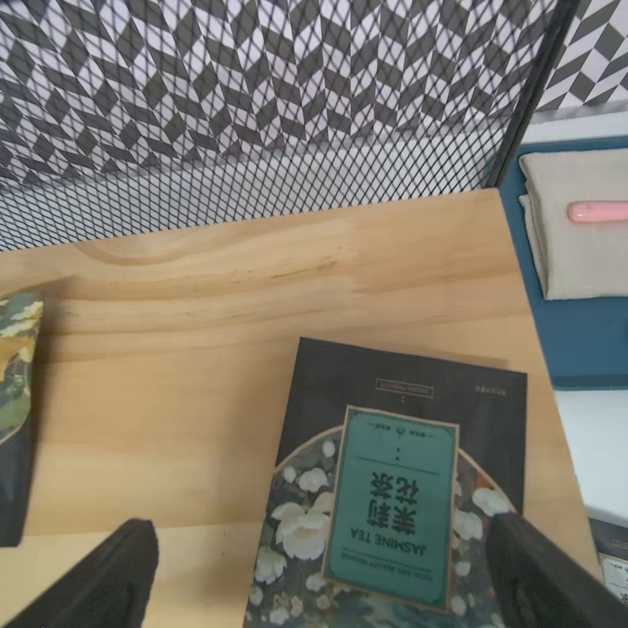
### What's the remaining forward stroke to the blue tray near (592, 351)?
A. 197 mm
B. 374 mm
A.

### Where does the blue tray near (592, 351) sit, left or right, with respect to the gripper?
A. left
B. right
B.

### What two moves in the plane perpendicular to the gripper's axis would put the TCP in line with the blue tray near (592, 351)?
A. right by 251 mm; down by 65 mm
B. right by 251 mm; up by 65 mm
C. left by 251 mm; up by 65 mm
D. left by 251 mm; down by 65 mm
A.

